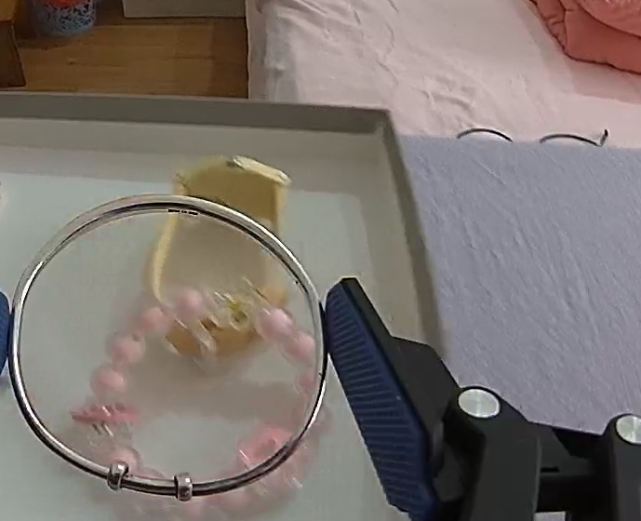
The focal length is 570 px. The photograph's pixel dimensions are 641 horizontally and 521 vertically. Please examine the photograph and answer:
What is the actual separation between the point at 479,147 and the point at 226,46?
152.6 centimetres

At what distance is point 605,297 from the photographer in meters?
0.26

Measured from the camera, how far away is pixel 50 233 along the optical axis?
23.6cm

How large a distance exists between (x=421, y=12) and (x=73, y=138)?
0.96 m

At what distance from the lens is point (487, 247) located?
0.27 meters

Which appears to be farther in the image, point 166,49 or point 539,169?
point 166,49

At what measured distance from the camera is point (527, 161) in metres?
0.31

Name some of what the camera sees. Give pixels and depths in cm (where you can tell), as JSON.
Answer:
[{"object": "pink bead bracelet", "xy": [217, 425]}, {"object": "lilac tablecloth", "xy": [635, 332], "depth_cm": 24.5}, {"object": "white tray", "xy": [77, 123], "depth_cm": 26.0}, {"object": "yellow band", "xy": [217, 230]}, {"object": "thin silver bangle", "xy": [170, 346]}]

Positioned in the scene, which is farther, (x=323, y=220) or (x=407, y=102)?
(x=407, y=102)

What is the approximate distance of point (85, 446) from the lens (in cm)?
18.1

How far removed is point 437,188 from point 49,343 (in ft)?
0.64

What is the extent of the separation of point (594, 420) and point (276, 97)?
0.76 m

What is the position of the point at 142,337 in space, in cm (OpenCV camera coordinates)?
(-5.8, 2.7, 18.7)

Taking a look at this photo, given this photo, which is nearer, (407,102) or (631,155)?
(631,155)

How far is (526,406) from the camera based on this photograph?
21.7cm

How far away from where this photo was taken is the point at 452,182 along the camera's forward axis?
11.53 inches

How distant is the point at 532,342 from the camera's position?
237 millimetres

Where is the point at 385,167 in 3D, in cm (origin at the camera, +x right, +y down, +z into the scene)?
(3.1, -4.2, 26.7)
